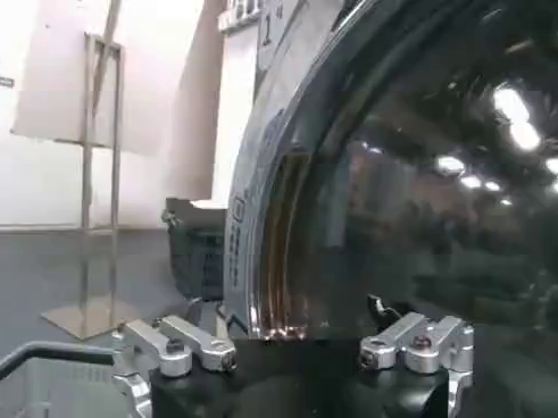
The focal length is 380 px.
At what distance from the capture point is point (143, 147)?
4.872 ft

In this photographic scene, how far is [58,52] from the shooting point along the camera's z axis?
117.1cm

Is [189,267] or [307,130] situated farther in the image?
[189,267]

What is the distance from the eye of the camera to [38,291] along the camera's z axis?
1600mm

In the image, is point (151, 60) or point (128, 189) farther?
point (128, 189)

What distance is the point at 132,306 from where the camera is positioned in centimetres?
156.4

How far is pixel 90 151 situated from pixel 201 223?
484 mm

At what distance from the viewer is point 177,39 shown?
146.8 centimetres

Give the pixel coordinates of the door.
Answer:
(277,228)

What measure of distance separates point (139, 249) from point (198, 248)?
3.717 feet

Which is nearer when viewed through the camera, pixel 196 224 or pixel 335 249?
pixel 335 249

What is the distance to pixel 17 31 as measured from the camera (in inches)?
102.48

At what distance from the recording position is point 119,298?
1.631 metres

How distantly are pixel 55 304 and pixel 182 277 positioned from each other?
51.6 centimetres

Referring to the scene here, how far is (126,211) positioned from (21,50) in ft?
4.418

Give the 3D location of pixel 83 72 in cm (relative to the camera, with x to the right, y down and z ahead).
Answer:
(-65.2, -45.6, 123.9)

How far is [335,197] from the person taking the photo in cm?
34.6

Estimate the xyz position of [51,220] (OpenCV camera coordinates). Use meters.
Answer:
(-1.768, 0.093, 2.865)
